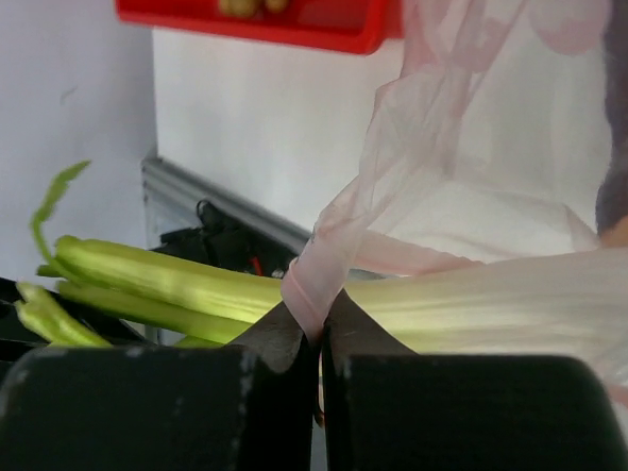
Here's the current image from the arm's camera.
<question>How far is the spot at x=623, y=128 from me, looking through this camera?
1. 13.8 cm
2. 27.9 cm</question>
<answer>2.</answer>
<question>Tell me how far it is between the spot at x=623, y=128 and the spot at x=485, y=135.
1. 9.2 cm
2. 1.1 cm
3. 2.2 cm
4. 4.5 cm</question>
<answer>1.</answer>
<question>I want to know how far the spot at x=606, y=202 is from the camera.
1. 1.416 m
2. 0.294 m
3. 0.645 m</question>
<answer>2.</answer>
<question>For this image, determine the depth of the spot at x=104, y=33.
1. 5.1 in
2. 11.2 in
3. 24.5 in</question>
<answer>3.</answer>
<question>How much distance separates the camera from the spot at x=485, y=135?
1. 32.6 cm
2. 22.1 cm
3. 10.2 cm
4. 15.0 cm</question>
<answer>1.</answer>
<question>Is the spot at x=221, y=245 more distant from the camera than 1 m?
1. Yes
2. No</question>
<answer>2.</answer>
